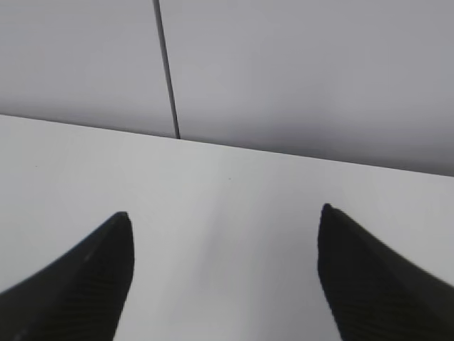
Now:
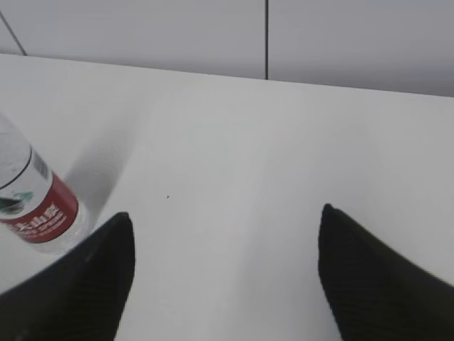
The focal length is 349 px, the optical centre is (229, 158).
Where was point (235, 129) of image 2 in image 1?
hidden
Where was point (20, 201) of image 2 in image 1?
out of view
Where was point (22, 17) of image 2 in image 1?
out of view
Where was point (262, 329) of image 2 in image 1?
out of view
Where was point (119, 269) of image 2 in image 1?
on the gripper
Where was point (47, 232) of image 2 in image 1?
out of view
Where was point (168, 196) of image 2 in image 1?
out of view
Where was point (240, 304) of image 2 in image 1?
out of view
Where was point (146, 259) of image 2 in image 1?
out of view
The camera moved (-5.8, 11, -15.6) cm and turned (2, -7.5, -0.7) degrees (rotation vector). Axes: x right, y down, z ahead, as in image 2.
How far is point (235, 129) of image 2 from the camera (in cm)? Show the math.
Match in image 1: hidden, so can't triangulate
Estimated depth ≈ 45.1 cm
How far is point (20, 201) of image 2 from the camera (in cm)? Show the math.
Match in image 1: out of view, so can't triangulate
Estimated depth ≈ 26.4 cm
